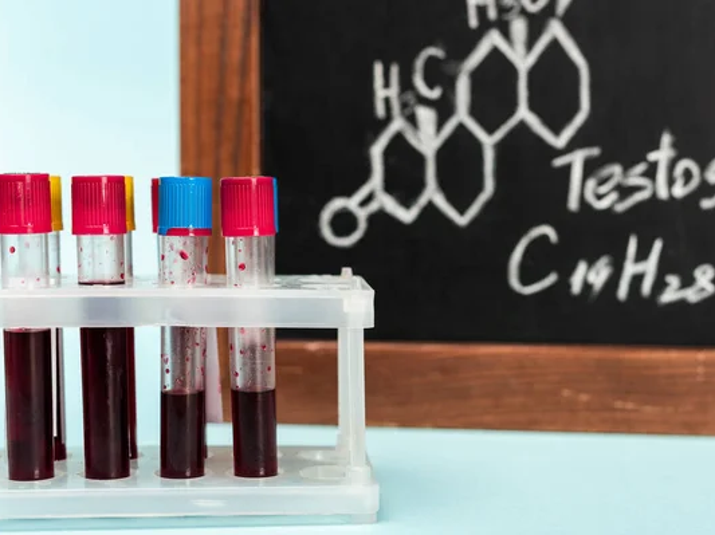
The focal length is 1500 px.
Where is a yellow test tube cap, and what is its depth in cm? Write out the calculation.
Location: (57, 203)
Opposite edges: (55, 176), (57, 229)
Apparent size = √((57 - 55)² + (229 - 176)²) = 53 px
Real size ≈ 1.6 cm
Depth = focal length × real size / apparent size = 1500 × 1.6 / 53 = 45.3 cm
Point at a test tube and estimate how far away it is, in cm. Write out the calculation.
Location: (27, 342)
Opposite edges: (22, 176), (30, 479)
Apparent size = √((30 - 22)² + (479 - 176)²) = 303 px
Real size ≈ 8.3 cm
Depth = focal length × real size / apparent size = 1500 × 8.3 / 303 = 41.1 cm
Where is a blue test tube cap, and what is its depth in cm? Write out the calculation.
Location: (184, 204)
Opposite edges: (161, 233), (205, 177)
Apparent size = √((205 - 161)² + (233 - 177)²) = 71 px
Real size ≈ 2.0 cm
Depth = focal length × real size / apparent size = 1500 × 2.0 / 71 = 42.3 cm
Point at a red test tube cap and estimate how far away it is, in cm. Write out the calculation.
Location: (247, 205)
Opposite edges: (244, 177), (250, 235)
Apparent size = √((250 - 244)² + (235 - 177)²) = 58 px
Real size ≈ 1.6 cm
Depth = focal length × real size / apparent size = 1500 × 1.6 / 58 = 41.4 cm
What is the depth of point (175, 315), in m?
0.409
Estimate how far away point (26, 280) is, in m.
0.417
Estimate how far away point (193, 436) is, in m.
0.417
